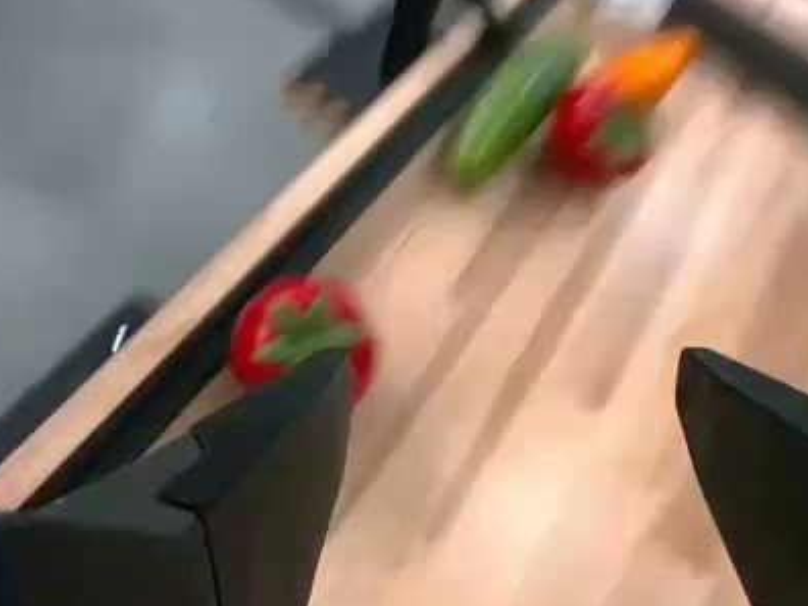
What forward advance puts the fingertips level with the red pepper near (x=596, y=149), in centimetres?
Along the tool axis, the red pepper near (x=596, y=149) sits beyond the tool tip by 30.9 cm.
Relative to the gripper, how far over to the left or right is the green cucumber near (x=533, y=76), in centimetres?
The side-to-side move that centers the gripper on the green cucumber near (x=533, y=76) is 3.4 cm right.
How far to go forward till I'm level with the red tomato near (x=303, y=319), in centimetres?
The axial distance from the jaws to the red tomato near (x=303, y=319) is 16.9 cm.
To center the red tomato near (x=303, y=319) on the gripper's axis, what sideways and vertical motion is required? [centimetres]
To line the gripper up with the red tomato near (x=303, y=319) in its own frame, it should move 8.1 cm left and 6.6 cm down.
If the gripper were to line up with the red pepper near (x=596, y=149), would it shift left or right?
In this image, the red pepper near (x=596, y=149) sits on the gripper's right.
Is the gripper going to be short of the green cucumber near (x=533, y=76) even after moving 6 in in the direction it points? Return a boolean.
true
